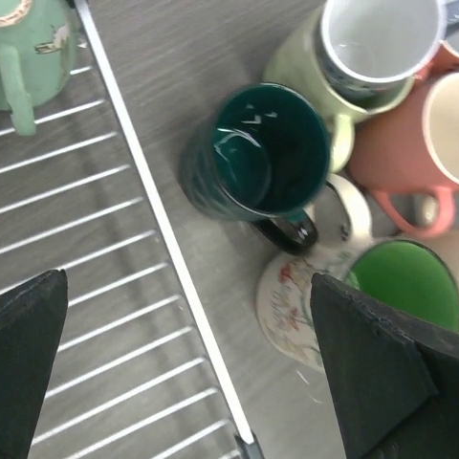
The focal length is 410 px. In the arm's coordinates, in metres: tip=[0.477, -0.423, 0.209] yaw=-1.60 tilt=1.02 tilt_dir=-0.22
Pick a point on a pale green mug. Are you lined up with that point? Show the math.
Pale green mug: at (8, 37)
Where the gripper would land if lowered straight down: (122, 281)
Gap right in the image: about -0.076 m
Gap up in the image: about 0.123 m
Image right, in the arm's axes = (cos(yaw), sin(yaw)) = (cos(-1.60), sin(-1.60)) = (-0.029, -1.000)
Image up, in the arm's axes = (-sin(yaw), cos(yaw)) = (1.000, -0.029)
Move = gap right * image right + gap up * image up = -0.076 * (-0.029, -1.000) + 0.123 * (1.000, -0.029) = (0.125, 0.072) m
New position = tip + move = (0.477, -0.423) + (0.125, 0.072) = (0.602, -0.351) m
Length of the move = sqrt(0.125^2 + 0.072^2) = 0.144 m
Lined up (within 0.02 m)? 0.144 >= 0.02, so no
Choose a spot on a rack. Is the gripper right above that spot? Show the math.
Rack: at (55, 207)
Where the gripper would land if lowered straight down: (122, 281)
Gap right in the image: about -0.052 m
Gap up in the image: about 0.054 m
Image right, in the arm's axes = (cos(yaw), sin(yaw)) = (cos(-1.60), sin(-1.60)) = (-0.029, -1.000)
Image up, in the arm's axes = (-sin(yaw), cos(yaw)) = (1.000, -0.029)
Move = gap right * image right + gap up * image up = -0.052 * (-0.029, -1.000) + 0.054 * (1.000, -0.029) = (0.056, 0.050) m
New position = tip + move = (0.477, -0.423) + (0.056, 0.050) = (0.533, -0.373) m
Length of the move = sqrt(0.056^2 + 0.050^2) = 0.075 m
Lined up (within 0.02 m)? 0.075 >= 0.02, so no
